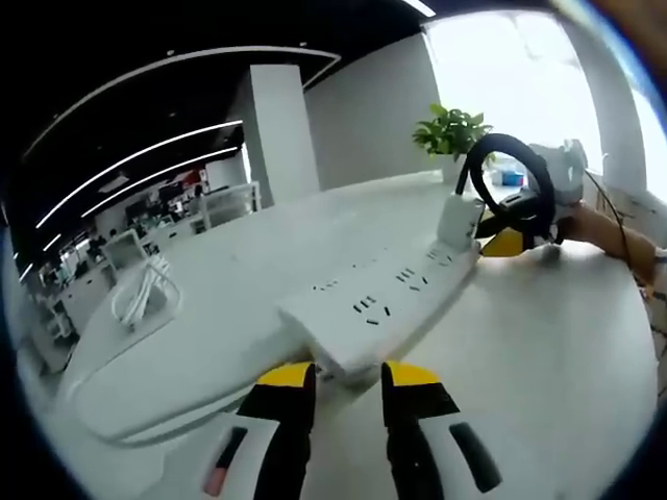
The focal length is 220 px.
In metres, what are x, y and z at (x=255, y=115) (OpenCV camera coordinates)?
(-1.038, -1.728, 2.081)

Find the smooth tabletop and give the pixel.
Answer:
[541,344]

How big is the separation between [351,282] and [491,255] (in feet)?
0.495

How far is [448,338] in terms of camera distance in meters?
0.133

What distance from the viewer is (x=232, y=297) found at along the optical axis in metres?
0.221

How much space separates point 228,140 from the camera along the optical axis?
4000 millimetres

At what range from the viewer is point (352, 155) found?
293.5 centimetres

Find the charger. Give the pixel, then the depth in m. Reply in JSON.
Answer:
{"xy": [456, 221], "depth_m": 0.182}

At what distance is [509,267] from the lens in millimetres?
191

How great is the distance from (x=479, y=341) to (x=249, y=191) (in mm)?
1560

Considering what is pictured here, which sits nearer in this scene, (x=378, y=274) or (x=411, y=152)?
(x=378, y=274)

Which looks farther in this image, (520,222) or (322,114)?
(322,114)

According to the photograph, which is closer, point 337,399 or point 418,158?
point 337,399

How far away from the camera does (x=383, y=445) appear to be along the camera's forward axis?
7.8cm

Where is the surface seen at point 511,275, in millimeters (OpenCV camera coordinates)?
(173, 17, 177)

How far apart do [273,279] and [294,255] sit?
0.066 meters

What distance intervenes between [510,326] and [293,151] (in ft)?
9.452

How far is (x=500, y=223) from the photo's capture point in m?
0.188

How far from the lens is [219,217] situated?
4.431 ft

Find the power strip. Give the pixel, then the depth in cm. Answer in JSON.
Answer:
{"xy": [388, 297], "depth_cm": 14.6}
